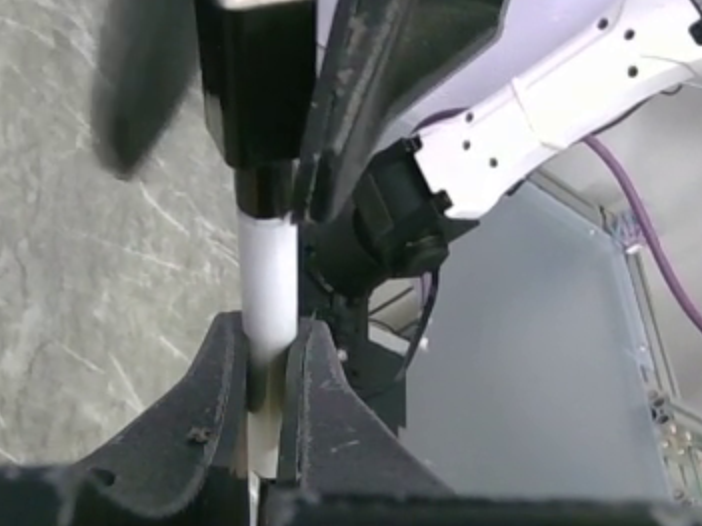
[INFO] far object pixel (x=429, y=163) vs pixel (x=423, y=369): pixel (x=423, y=369)
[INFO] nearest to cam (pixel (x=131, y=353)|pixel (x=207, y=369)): pixel (x=207, y=369)
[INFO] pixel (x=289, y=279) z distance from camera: 12.0 cm
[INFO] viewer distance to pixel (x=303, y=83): 9.6 cm
